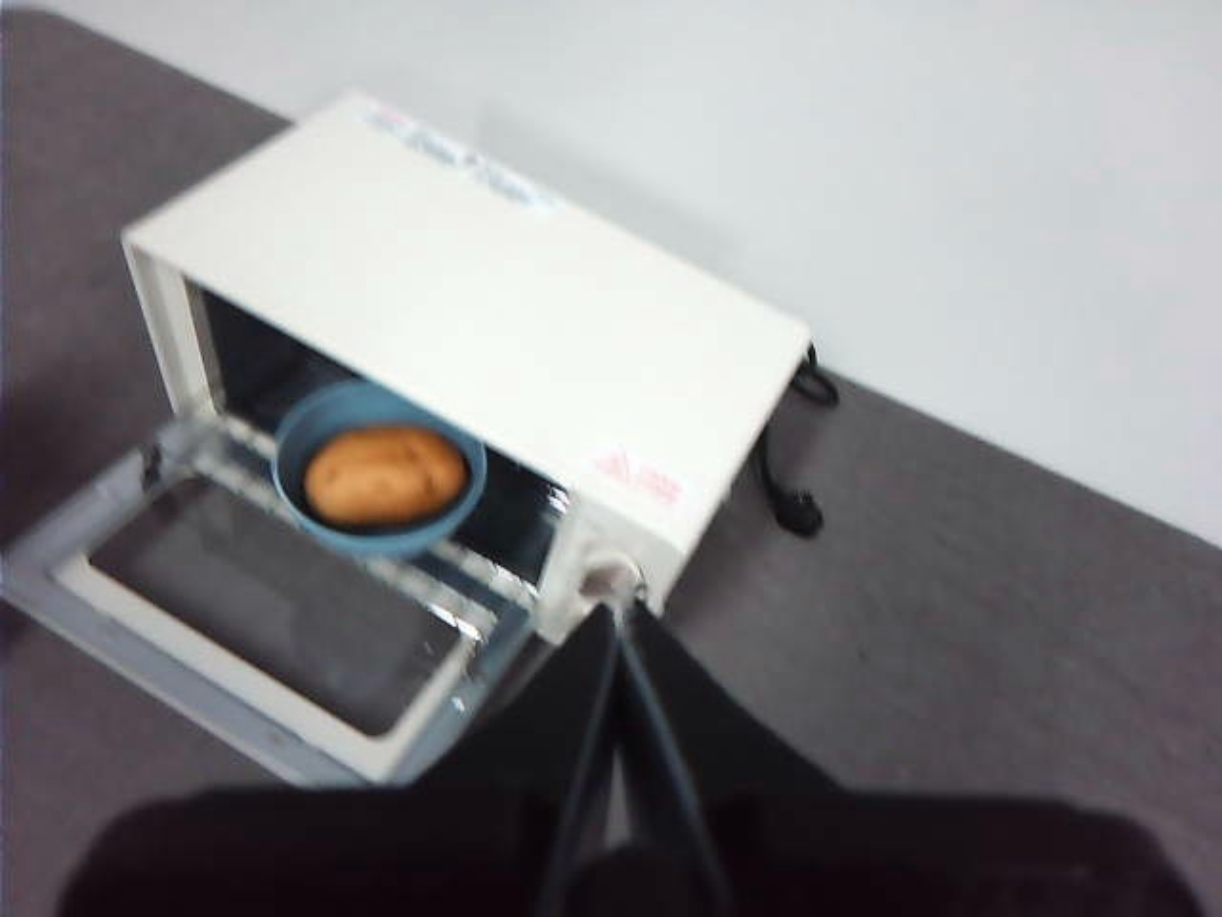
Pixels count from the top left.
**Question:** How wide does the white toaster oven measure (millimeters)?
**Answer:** Approx. 365 mm.

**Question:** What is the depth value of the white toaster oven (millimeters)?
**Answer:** Approx. 492 mm.

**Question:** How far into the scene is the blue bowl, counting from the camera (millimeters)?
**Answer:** Approx. 517 mm.

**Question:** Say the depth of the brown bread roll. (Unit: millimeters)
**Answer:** Approx. 503 mm.

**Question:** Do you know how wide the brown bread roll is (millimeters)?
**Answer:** Approx. 58 mm.

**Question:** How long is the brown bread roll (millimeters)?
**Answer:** Approx. 93 mm.

